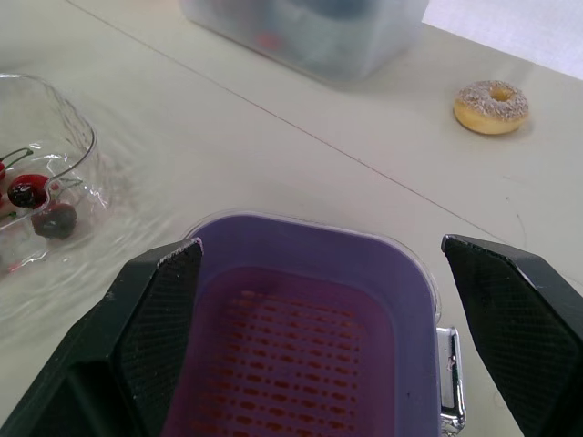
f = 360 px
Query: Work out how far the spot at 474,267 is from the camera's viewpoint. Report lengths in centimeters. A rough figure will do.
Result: 9 cm
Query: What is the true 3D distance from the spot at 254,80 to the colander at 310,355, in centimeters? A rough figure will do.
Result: 36 cm
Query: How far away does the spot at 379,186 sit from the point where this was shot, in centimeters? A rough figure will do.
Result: 36 cm
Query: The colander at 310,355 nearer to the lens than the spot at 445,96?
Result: yep
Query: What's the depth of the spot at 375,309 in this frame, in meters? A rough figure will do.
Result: 0.23 m
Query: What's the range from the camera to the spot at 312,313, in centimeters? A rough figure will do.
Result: 24 cm
